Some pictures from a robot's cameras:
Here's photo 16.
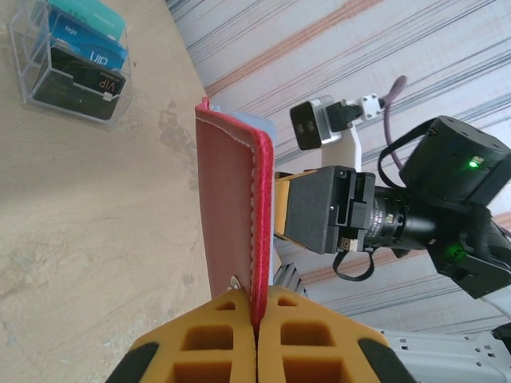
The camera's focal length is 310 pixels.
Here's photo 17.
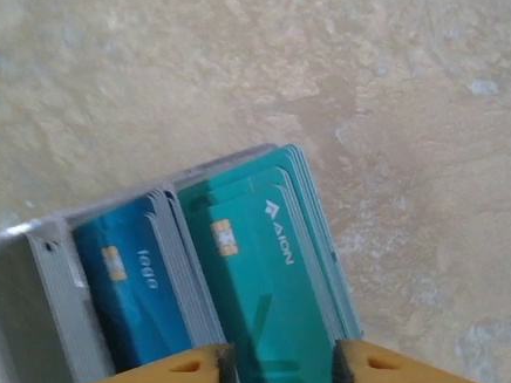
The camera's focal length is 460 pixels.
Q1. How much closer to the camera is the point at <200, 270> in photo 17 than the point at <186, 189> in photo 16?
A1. 0.358 m.

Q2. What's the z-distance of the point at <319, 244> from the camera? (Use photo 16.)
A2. 0.208 m.

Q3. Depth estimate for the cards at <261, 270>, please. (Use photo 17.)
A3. 0.133 m.

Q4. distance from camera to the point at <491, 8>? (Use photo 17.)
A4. 0.217 m.

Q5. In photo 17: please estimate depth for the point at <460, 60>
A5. 0.213 m.

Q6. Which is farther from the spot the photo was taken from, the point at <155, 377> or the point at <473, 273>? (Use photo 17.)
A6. The point at <473, 273>.

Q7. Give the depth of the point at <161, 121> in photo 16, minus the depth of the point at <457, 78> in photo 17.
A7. 0.287 m.

